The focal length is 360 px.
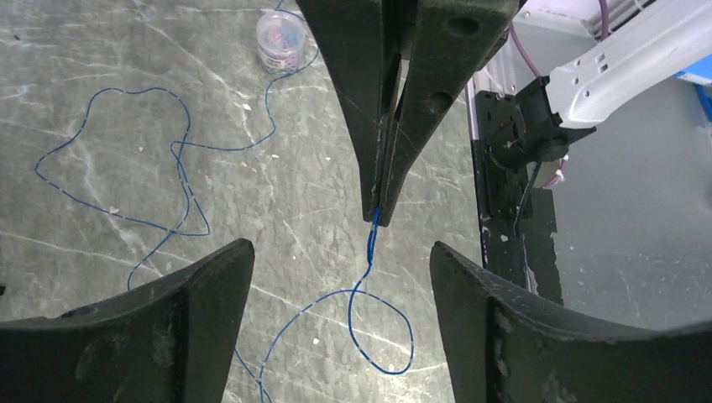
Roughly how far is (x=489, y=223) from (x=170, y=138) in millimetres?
429

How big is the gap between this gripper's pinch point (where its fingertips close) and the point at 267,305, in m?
0.29

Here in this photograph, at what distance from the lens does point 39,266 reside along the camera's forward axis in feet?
1.20

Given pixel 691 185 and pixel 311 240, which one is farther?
pixel 691 185

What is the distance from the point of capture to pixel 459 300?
10.5 cm

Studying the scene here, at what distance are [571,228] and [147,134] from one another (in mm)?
591

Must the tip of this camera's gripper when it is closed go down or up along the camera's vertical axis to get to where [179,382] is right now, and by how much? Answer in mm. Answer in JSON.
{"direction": "down", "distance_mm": 26}

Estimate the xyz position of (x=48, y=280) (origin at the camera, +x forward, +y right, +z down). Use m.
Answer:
(0.365, -0.312, 0.078)

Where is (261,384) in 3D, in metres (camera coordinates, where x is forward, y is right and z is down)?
(0.386, -0.100, 0.194)

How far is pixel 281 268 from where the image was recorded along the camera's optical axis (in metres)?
0.42

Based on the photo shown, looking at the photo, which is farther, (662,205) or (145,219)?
(662,205)

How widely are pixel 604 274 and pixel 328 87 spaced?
48.5cm

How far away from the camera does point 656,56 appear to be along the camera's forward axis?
0.973 ft

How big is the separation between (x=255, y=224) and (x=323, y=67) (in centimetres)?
24.1

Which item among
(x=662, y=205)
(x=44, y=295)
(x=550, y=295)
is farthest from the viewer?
(x=662, y=205)

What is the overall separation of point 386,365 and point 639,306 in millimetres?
400

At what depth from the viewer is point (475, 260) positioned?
0.49 m

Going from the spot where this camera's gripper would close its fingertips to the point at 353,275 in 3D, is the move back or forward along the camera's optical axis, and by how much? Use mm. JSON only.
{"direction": "forward", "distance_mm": 292}

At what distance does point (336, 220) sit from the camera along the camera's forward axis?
1.491 ft

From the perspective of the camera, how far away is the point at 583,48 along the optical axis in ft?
2.12

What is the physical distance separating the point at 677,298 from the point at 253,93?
69.5cm

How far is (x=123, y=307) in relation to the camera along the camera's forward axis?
0.08 m

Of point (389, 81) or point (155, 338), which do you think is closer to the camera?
point (155, 338)

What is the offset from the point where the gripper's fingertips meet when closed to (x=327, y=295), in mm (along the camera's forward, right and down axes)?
(278, -27, 91)

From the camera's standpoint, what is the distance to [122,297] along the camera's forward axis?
3.46 inches

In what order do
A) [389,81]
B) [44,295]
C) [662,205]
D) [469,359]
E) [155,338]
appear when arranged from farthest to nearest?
[662,205]
[44,295]
[389,81]
[469,359]
[155,338]

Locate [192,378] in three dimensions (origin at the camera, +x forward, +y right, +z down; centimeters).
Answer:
(9.4, -4.3, 4.6)
